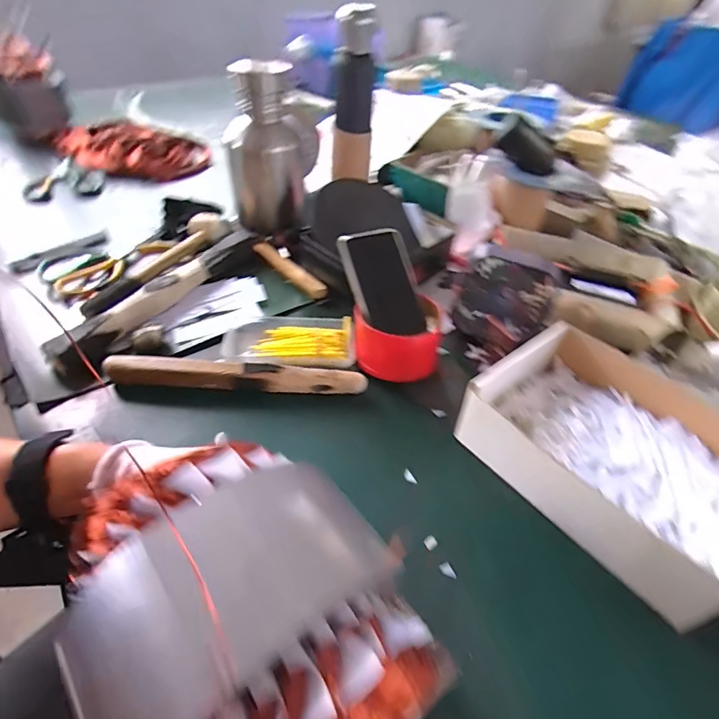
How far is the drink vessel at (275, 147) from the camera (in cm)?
70.1
